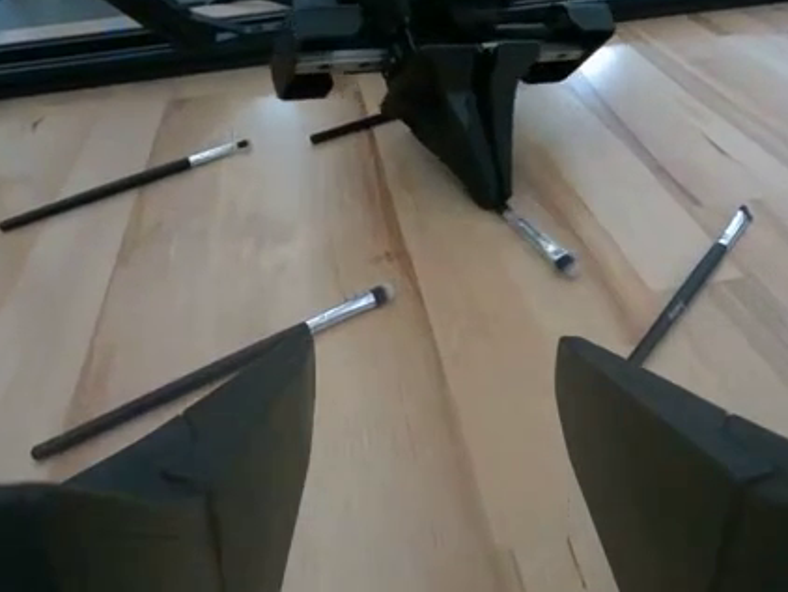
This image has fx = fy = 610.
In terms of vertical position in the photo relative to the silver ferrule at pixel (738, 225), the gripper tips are further down.
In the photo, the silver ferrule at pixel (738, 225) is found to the right of the gripper.
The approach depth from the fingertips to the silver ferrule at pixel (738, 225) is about 167mm.
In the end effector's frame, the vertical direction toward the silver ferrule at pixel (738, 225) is down.
